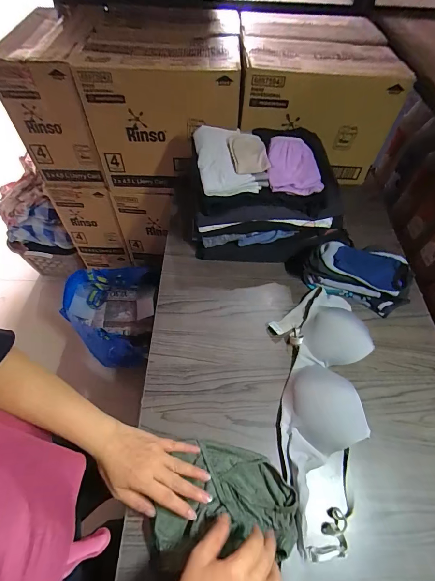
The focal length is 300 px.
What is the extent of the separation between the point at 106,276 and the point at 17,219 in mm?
529

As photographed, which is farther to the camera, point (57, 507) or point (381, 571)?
point (381, 571)

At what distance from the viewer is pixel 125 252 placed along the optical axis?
122.2 cm

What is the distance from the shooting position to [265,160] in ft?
2.086

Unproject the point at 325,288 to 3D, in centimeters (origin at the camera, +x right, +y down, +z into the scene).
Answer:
(24.0, -0.5, 67.1)

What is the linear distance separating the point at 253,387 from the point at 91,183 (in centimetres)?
80.5

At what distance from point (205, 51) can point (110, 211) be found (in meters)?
0.552

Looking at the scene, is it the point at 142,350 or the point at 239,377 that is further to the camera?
the point at 142,350

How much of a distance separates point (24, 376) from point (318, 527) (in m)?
0.470

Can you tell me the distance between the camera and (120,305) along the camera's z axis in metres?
1.169

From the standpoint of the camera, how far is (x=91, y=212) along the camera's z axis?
3.456ft

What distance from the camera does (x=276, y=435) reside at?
0.520 m

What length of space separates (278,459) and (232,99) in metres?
0.795

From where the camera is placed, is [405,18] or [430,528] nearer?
[430,528]

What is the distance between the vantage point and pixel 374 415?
0.541m

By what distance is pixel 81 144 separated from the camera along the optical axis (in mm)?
846

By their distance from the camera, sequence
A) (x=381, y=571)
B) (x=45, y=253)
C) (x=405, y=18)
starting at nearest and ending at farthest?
1. (x=381, y=571)
2. (x=405, y=18)
3. (x=45, y=253)

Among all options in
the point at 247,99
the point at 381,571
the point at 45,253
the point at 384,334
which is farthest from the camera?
the point at 45,253

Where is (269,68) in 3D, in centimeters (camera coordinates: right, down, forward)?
(12.3, -52.7, 71.9)

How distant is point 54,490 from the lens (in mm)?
296

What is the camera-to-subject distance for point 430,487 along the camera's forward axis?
0.484 metres

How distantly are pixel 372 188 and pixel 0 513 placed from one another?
1008mm

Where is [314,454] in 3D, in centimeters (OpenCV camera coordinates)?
(16.0, 26.9, 49.7)
